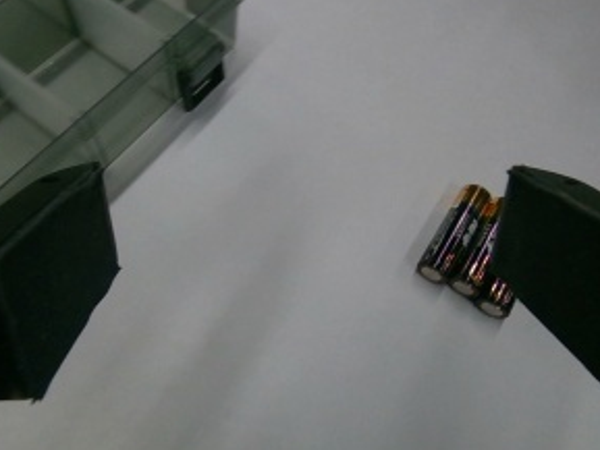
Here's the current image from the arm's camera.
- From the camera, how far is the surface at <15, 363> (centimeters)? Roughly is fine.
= 7
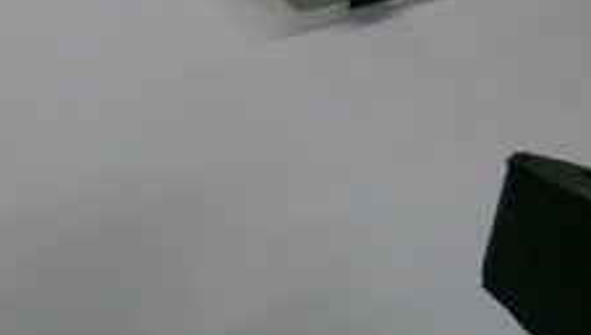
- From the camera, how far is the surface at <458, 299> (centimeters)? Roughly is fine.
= 19
